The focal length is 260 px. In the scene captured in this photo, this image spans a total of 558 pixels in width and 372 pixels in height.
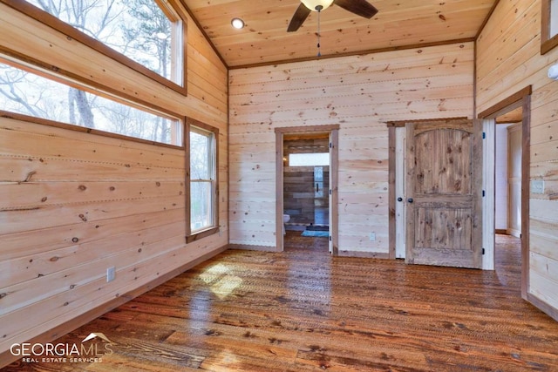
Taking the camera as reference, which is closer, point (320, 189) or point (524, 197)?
point (524, 197)

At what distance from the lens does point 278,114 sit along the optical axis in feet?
14.1

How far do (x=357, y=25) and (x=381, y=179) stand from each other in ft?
7.05

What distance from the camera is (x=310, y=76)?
13.6 feet

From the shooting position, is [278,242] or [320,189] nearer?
[278,242]

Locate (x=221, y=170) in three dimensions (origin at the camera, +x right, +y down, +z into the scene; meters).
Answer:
(-0.95, -0.26, 4.33)

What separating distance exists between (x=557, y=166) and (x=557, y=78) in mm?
720

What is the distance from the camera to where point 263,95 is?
14.3 feet

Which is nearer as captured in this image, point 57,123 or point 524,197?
point 57,123

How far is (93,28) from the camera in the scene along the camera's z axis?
2.28 meters

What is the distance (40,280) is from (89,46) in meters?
1.87

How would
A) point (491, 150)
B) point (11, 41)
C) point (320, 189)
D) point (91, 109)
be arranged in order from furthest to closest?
point (320, 189)
point (491, 150)
point (91, 109)
point (11, 41)

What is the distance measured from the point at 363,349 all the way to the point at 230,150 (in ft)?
11.5

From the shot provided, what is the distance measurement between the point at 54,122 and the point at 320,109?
3.28m

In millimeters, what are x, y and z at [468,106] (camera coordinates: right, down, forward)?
(2640, -1105, 3633)

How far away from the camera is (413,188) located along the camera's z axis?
3.69 m

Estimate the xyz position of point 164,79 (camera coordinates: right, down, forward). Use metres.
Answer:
(-1.31, -1.22, 2.99)

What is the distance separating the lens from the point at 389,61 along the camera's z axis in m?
3.86

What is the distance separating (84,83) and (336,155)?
3.17 metres

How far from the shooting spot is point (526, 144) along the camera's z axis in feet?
8.25

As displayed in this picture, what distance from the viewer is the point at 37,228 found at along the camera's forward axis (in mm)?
1827

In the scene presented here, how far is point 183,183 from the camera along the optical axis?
3.36 metres

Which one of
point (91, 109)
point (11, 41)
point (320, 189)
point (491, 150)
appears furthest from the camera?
point (320, 189)
